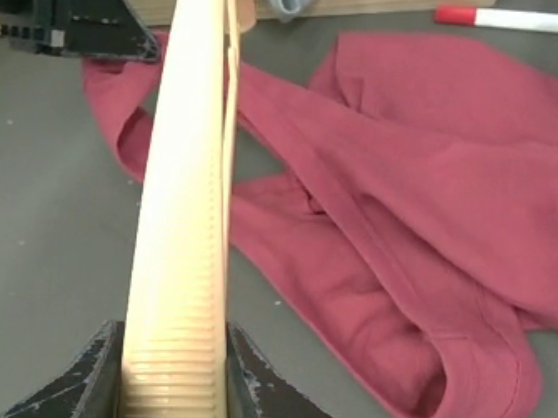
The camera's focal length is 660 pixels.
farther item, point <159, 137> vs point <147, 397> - point <159, 137>
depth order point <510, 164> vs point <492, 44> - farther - point <492, 44>
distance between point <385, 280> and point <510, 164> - 110 mm
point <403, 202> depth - 427 mm
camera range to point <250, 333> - 419 mm
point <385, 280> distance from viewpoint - 405 mm
